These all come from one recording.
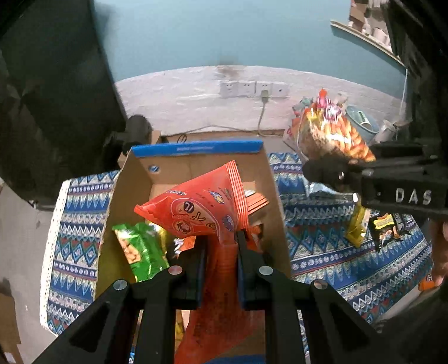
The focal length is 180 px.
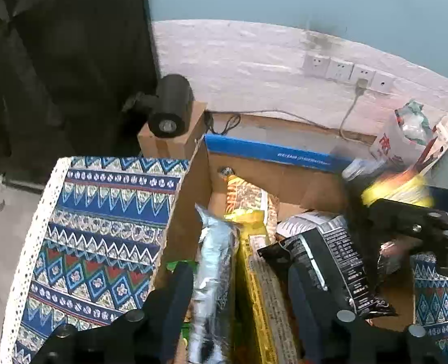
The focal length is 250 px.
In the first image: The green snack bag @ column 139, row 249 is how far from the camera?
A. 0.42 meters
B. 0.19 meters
B.
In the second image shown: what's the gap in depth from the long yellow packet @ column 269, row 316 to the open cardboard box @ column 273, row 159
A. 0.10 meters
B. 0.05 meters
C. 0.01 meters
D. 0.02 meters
A.
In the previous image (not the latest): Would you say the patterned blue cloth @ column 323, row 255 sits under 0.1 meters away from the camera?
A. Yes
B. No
B.
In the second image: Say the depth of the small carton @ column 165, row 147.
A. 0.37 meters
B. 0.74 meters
B.
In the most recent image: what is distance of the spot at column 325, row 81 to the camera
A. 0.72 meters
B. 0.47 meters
A.
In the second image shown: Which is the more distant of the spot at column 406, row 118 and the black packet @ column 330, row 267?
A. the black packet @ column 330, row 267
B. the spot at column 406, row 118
B.
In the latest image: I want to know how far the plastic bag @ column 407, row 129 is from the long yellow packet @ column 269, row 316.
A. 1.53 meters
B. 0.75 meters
B.
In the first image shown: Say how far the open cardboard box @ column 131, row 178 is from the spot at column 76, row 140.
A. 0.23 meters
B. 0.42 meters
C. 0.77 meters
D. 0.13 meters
B.
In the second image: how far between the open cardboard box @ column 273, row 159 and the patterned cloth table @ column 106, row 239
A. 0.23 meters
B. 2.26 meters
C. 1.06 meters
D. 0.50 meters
A.
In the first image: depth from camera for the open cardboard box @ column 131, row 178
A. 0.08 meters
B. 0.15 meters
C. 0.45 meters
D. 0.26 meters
D.
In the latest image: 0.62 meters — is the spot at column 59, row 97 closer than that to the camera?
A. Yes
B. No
A.
